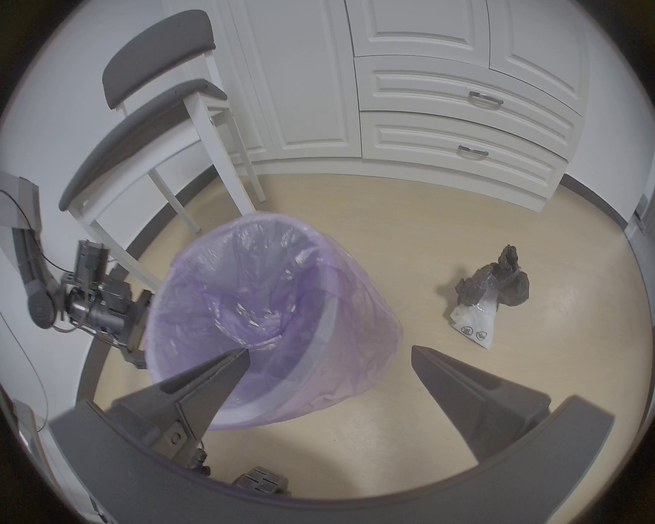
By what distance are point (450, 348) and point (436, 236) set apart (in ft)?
0.996

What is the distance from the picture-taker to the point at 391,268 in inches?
16.47

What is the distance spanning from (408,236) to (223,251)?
45.0cm

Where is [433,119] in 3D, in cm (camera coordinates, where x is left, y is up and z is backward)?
(-33.5, 45.2, -40.9)

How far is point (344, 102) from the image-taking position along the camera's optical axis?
0.470m

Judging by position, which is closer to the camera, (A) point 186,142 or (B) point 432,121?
(A) point 186,142

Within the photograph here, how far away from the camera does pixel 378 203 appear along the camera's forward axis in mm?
573

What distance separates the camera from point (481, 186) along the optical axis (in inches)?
20.04

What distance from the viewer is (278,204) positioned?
66.6 cm

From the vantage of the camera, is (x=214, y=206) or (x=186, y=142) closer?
(x=186, y=142)

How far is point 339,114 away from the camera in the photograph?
51.1cm

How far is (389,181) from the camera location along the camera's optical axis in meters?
0.648

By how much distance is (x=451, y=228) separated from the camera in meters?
0.462

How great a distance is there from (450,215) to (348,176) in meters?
0.434

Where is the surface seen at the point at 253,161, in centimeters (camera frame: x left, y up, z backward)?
(38.4, 52.9, -80.5)

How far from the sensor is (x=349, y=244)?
485 millimetres

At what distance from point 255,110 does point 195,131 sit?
0.587 metres

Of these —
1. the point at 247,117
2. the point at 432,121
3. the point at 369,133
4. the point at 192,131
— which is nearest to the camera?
the point at 192,131

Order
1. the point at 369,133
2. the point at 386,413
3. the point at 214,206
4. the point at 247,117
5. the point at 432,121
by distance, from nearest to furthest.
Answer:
1. the point at 386,413
2. the point at 432,121
3. the point at 369,133
4. the point at 247,117
5. the point at 214,206

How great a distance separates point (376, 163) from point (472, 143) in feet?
1.180

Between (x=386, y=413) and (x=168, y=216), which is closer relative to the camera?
(x=386, y=413)

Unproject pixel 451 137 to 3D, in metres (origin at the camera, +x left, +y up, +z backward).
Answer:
(-0.406, 0.409, -0.429)

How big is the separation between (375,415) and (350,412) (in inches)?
1.72
